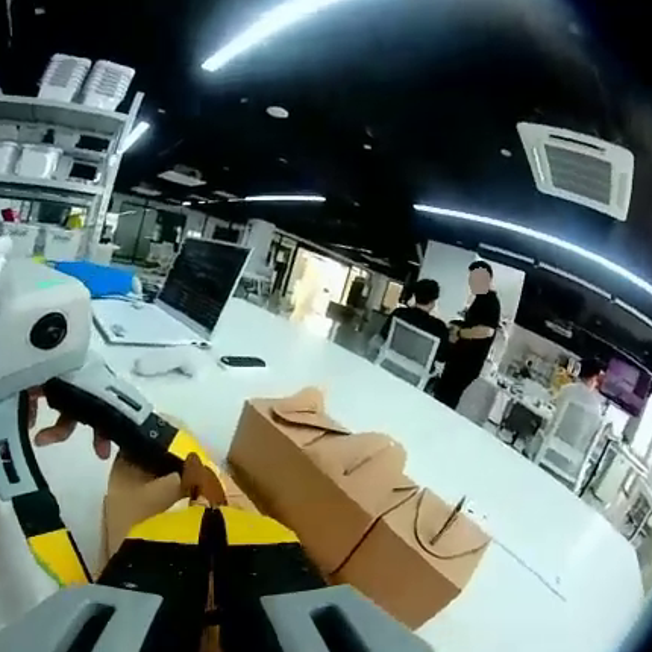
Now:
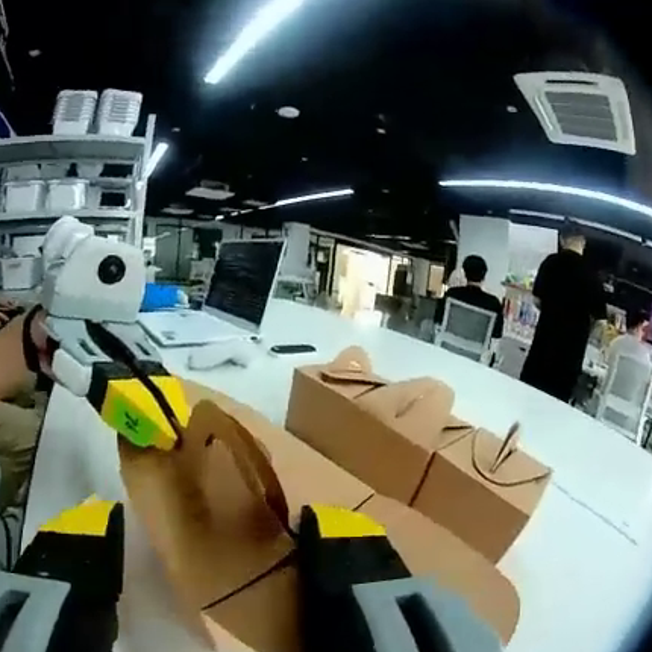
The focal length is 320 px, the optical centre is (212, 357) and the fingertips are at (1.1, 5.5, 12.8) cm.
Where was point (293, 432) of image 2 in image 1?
[235, 469]
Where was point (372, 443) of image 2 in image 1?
[315, 497]
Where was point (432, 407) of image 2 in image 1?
[383, 468]
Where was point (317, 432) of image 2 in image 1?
[261, 472]
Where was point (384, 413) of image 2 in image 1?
[333, 468]
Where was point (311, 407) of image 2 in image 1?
[257, 446]
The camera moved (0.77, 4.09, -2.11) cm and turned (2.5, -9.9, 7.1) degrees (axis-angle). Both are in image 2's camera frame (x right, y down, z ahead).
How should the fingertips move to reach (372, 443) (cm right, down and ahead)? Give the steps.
In image 1: (315, 497)
Lens distortion: too large to triangulate
Depth by eye: about 24.1 cm
Right of the camera: about 13.6 cm
Down from the camera: about 7.4 cm
Offset = (right, down, depth) - fingertips = (13.6, 7.4, 24.1) - (1.1, 5.5, 12.8) = (12.5, 1.9, 11.3) cm
Between the fingers? no
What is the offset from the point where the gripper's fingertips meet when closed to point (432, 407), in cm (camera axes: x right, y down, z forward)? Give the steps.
In image 1: (383, 468)
Lens distortion: too large to triangulate
Depth by eye: about 21.7 cm
Right of the camera: about 18.3 cm
Down from the camera: about 4.2 cm
Offset = (right, down, depth) - fingertips = (18.3, 4.2, 21.7) - (1.1, 5.5, 12.8) = (17.2, -1.3, 8.9) cm
Between the fingers? no
